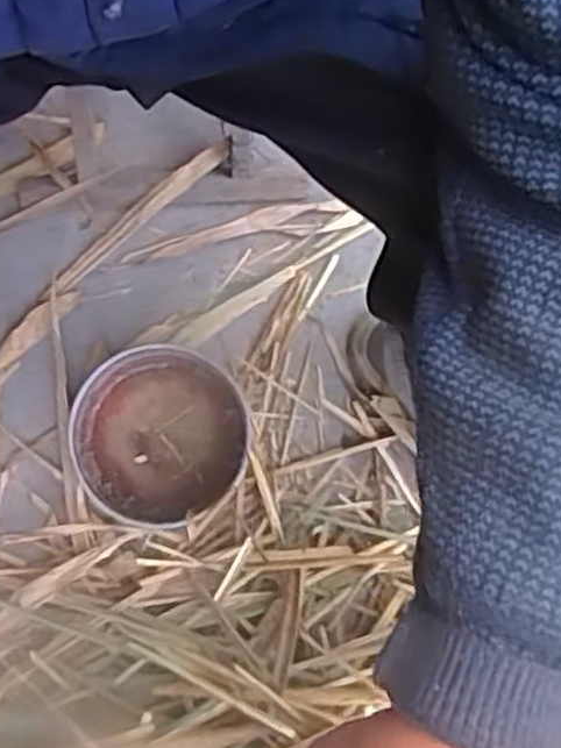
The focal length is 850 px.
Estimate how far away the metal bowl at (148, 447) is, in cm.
78.9
